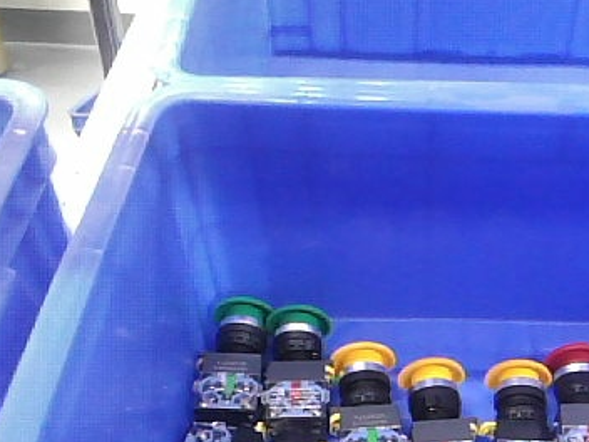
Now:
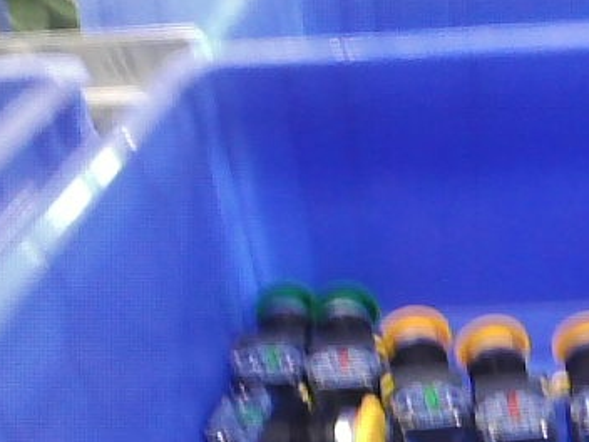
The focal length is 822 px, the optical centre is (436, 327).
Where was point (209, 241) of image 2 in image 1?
[171, 278]
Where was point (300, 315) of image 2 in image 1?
[255, 325]
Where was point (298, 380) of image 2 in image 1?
[253, 407]
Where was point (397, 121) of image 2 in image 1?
[357, 163]
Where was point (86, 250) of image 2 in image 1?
[70, 387]
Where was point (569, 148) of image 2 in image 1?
[519, 198]
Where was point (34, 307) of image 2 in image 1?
out of view
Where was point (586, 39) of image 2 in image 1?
[545, 110]
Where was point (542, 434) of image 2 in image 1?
out of view
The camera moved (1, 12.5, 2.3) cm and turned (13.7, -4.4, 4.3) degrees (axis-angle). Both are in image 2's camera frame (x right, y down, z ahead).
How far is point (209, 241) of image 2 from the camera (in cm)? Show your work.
Same point in image 1: (171, 278)
Lens distortion: small
Without the rotation = (171, 278) rotated by (-13.7, 4.4, -4.3) degrees = (240, 493)
Disparity in y = 493 - 241 = 252 px
Pixels from centre = 493 - 327 = 166 px
Depth = (focal length · move down - pixels from centre · move ahead) / disparity = (822 · 12.5 - 166 · 2.3) / 252 = (10275 - 381.8) / 252 = 9893.2 / 252 = 39.3 cm
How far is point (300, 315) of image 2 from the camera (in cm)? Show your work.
Same point in image 1: (255, 325)
Lens distortion: small
Without the rotation = (255, 325) rotated by (-13.7, 4.4, -4.3) degrees = (324, 535)
Disparity in y = 535 - 315 = 220 px
Pixels from centre = 535 - 327 = 208 px
Depth = (focal length · move down - pixels from centre · move ahead) / disparity = (822 · 12.5 - 208 · 2.3) / 220 = (10275 - 478.4) / 220 = 9796.6 / 220 = 44.5 cm
